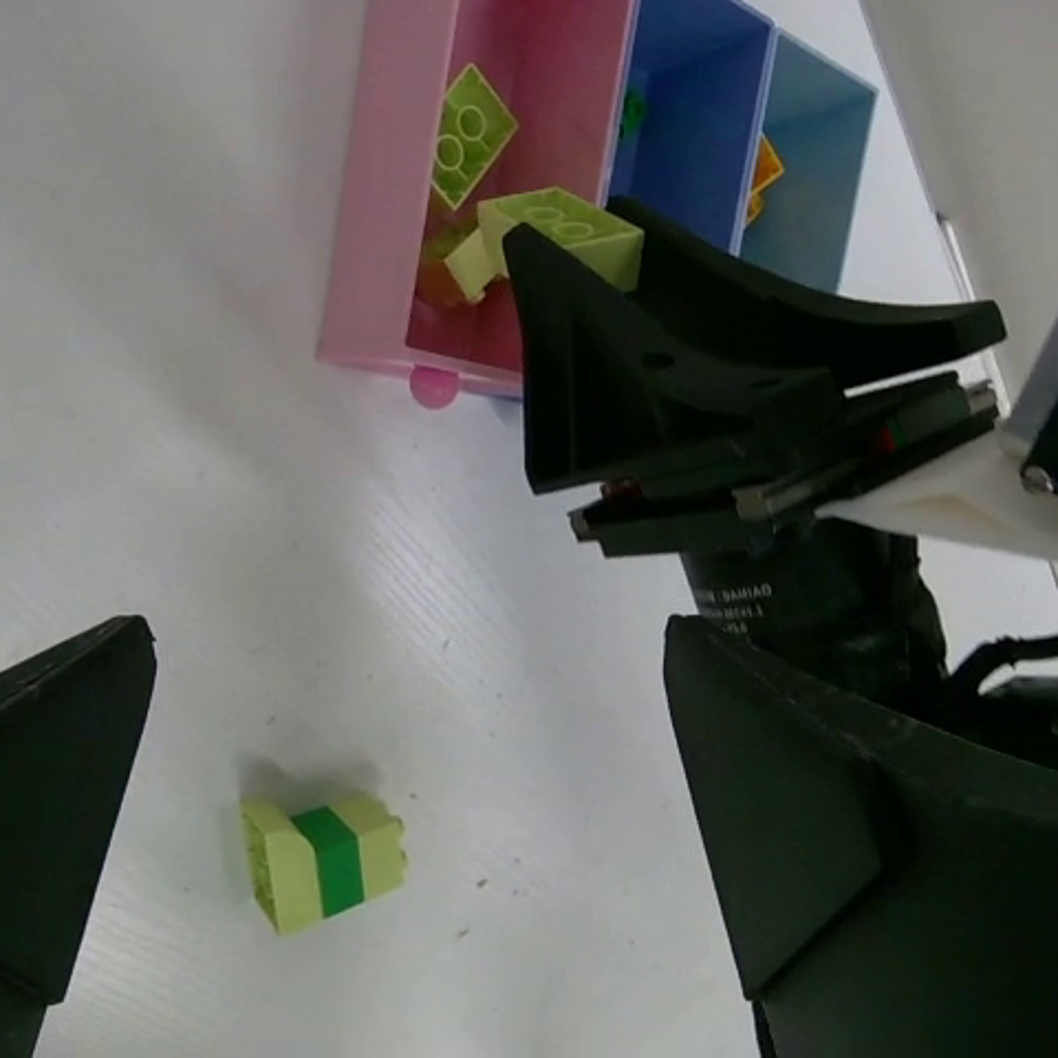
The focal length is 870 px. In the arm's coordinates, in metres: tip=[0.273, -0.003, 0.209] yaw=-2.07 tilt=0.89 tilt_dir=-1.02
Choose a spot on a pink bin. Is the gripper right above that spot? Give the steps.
Pink bin: at (549, 54)
Spot straight below the gripper: (137, 519)
Offset right in the picture: about 0.164 m
Offset up in the picture: about 0.183 m
Picture right, in the arm's axes = (cos(yaw), sin(yaw)) = (cos(-2.07), sin(-2.07)) = (-0.479, -0.878)
Picture up, in the arm's axes = (-sin(yaw), cos(yaw)) = (0.878, -0.479)
Move = offset right * picture right + offset up * picture up = 0.164 * (-0.479, -0.878) + 0.183 * (0.878, -0.479) = (0.082, -0.232) m
Target = tip + move = (0.273, -0.003) + (0.082, -0.232) = (0.355, -0.235) m
Distance to move = sqrt(0.082^2 + (-0.232)^2) = 0.246 m
Lined up (within 0.02 m)? 0.246 >= 0.02, so no
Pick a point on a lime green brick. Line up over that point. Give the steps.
Lime green brick: at (609, 243)
Spot straight below the gripper: (137, 519)
Offset right in the picture: about 0.111 m
Offset up in the picture: about 0.088 m
Picture right, in the arm's axes = (cos(yaw), sin(yaw)) = (cos(-2.07), sin(-2.07)) = (-0.479, -0.878)
Picture up, in the arm's axes = (-sin(yaw), cos(yaw)) = (0.878, -0.479)
Move = offset right * picture right + offset up * picture up = 0.111 * (-0.479, -0.878) + 0.088 * (0.878, -0.479) = (0.024, -0.140) m
Target = tip + move = (0.273, -0.003) + (0.024, -0.140) = (0.297, -0.143) m
Distance to move = sqrt(0.024^2 + (-0.140)^2) = 0.142 m
Lined up already (within 0.02 m)? 0.142 >= 0.02, so no
